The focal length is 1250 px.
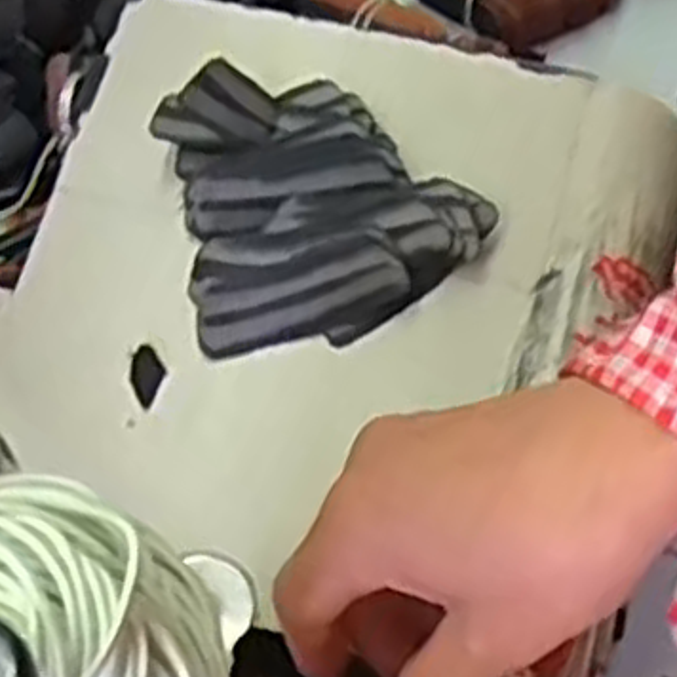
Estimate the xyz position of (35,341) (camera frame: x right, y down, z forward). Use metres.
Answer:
(-0.103, 0.001, 0.430)

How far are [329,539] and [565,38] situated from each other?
37.4cm

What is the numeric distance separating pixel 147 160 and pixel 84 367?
3.10 inches

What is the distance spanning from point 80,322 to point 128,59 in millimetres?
103

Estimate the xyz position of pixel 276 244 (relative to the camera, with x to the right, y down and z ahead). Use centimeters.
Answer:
(-2.1, -3.1, 42.5)

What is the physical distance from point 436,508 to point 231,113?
7.48 inches

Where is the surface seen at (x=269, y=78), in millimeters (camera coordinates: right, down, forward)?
(-24, -91, 451)

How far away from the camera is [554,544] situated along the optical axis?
29.6cm

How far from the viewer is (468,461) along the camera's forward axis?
305 millimetres

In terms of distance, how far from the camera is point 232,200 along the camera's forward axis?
43.3 cm

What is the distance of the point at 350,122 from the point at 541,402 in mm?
166

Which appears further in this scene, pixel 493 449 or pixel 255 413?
pixel 255 413

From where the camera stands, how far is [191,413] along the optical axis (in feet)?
1.37

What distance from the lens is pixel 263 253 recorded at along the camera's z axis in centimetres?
42.4

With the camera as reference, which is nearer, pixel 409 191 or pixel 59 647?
pixel 59 647

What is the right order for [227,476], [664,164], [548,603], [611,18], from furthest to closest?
[611,18] → [664,164] → [227,476] → [548,603]

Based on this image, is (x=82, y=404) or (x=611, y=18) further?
(x=611, y=18)

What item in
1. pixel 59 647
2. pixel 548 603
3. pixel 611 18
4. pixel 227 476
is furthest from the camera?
pixel 611 18

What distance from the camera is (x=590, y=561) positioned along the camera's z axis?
0.966 feet

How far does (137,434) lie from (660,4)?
373 mm

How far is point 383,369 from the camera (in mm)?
418

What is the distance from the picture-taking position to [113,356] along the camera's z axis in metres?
0.43

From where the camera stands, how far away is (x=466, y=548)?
0.30m
